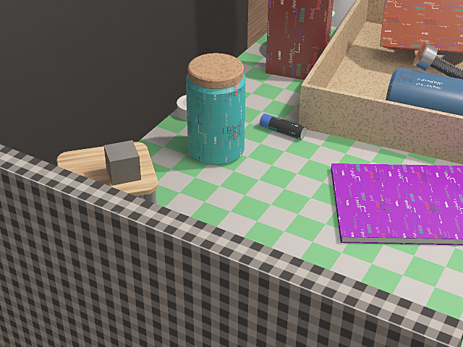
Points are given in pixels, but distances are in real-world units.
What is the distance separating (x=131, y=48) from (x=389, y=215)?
781 mm

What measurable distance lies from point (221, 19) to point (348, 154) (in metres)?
0.86

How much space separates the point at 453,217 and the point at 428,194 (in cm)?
5.2

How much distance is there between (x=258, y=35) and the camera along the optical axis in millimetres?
3271

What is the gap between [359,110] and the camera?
1148 millimetres

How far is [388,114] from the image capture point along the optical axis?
1133 millimetres

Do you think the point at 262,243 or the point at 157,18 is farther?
the point at 157,18

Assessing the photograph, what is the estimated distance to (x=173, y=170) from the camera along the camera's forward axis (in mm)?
1117

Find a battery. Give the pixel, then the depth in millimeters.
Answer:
[283, 126], 1178 millimeters

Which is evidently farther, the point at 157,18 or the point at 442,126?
the point at 157,18

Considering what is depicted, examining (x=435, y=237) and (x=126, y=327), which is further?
(x=435, y=237)

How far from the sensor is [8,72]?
4.298 ft

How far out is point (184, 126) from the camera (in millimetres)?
1206

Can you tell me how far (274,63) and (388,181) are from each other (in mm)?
343

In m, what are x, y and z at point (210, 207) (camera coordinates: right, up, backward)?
(-0.028, -0.045, -1.051)

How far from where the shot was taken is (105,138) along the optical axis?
1.63 m

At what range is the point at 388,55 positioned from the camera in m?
1.39

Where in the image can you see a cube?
[122,163]

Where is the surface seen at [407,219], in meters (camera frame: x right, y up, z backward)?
(0.228, -0.059, -1.017)
